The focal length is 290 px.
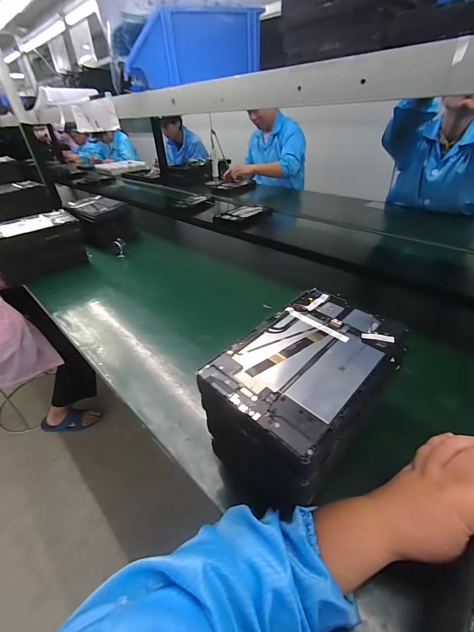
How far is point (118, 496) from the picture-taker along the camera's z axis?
109.5 cm

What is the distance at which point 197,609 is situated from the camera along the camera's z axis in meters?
0.23

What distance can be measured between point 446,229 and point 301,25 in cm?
109.6

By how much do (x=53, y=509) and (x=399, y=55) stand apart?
4.732 ft

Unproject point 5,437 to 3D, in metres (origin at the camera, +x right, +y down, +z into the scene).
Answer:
(-0.891, 0.470, 1.117)

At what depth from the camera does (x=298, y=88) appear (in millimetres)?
439

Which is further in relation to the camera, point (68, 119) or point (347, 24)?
point (68, 119)

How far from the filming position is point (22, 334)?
1.08 metres

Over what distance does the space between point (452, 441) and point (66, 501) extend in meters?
1.22

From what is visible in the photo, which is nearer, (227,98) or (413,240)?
(227,98)

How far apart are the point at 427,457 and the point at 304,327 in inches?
7.41

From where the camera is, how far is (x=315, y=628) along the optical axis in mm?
237

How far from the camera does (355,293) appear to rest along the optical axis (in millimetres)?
1250

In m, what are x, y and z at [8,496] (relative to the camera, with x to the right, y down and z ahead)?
(-0.804, 0.635, 1.022)

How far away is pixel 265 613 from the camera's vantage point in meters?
0.24

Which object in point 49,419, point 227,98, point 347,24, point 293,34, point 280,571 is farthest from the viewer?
point 49,419

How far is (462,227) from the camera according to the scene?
1.19 metres

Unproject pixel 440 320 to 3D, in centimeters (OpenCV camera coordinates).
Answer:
(69.5, 1.4, 99.0)

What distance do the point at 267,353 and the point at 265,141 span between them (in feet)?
6.50

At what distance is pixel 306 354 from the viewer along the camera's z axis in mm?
344

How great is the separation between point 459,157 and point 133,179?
2.16 m

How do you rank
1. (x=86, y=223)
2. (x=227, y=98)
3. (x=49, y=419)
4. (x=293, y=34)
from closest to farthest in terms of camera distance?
(x=293, y=34) < (x=227, y=98) < (x=86, y=223) < (x=49, y=419)
